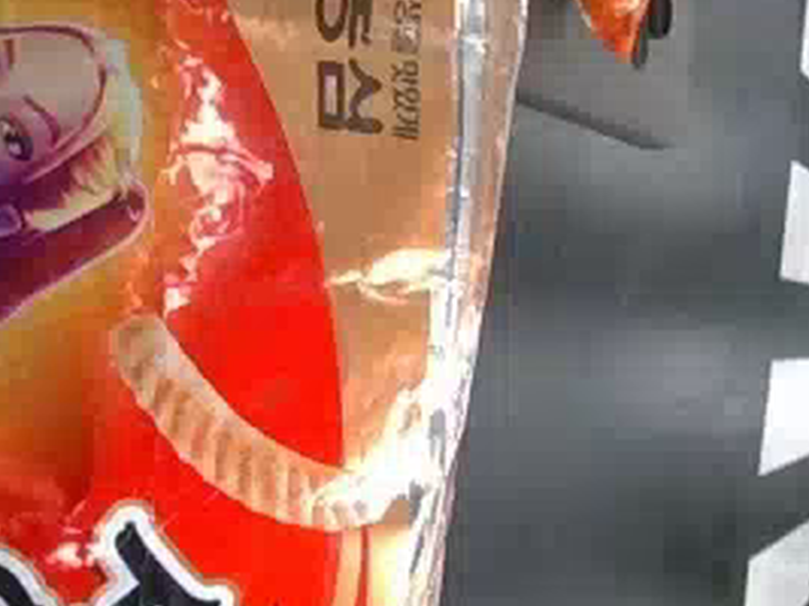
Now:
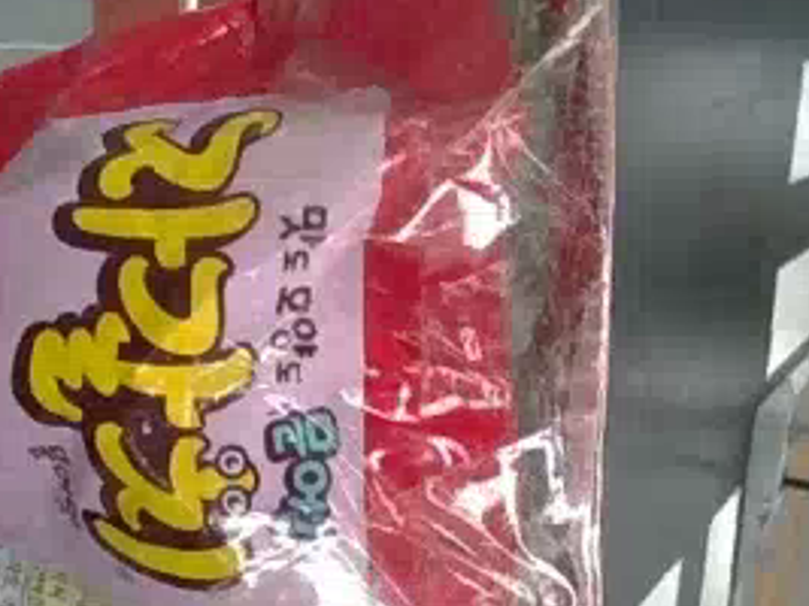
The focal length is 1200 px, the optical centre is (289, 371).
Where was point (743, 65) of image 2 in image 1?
[712, 363]
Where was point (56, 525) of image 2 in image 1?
out of view
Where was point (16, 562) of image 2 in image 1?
out of view
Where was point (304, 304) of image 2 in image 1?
out of view
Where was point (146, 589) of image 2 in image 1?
out of view
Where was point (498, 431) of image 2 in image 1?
out of view
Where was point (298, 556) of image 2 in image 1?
out of view
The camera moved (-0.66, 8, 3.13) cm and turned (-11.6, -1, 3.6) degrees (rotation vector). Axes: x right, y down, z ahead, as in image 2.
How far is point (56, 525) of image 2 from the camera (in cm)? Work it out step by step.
Match in image 1: out of view, so can't triangulate
Depth by eye ≈ 15.4 cm
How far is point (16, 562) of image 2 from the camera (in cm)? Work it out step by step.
Match in image 1: out of view, so can't triangulate
Depth by eye ≈ 16.3 cm
